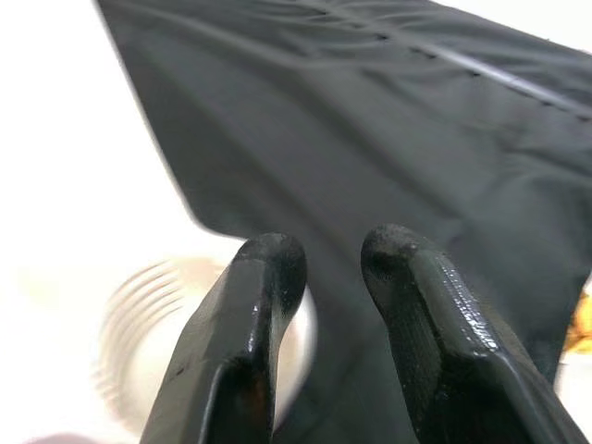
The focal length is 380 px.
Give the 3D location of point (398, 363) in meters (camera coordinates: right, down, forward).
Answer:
(0.021, 0.029, 0.078)

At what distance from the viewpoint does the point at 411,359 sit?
68mm

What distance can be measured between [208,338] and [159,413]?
1.3 centimetres

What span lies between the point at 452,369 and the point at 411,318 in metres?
0.014

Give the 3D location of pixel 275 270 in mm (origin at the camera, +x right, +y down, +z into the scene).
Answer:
(-5, 10, 75)

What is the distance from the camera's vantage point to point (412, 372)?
0.068 m

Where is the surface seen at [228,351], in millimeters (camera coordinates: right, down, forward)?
(-11, 20, 57)

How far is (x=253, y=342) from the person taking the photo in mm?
58

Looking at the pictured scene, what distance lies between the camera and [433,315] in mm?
61

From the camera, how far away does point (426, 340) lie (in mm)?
62

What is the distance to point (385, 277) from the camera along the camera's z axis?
0.084 m

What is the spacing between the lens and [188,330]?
6.5 cm

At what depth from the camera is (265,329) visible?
0.202 ft

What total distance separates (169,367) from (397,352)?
0.045 meters

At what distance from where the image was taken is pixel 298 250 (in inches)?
3.59

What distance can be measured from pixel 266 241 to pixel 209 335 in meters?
0.031
